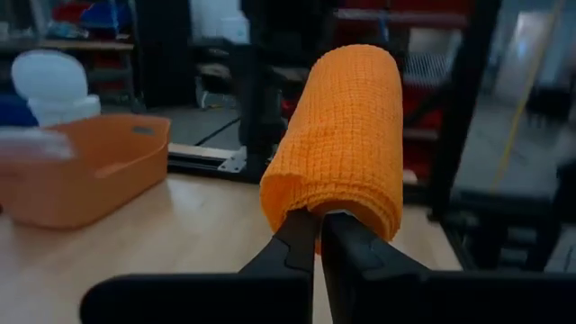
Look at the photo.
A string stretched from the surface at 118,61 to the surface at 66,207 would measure 3793 mm.
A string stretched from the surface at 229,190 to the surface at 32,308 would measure 335 mm.
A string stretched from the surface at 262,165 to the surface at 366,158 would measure 515 mm.
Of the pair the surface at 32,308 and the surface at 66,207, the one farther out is the surface at 66,207.
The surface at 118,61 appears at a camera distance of 3507 mm.
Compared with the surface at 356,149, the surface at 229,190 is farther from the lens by 483 mm.
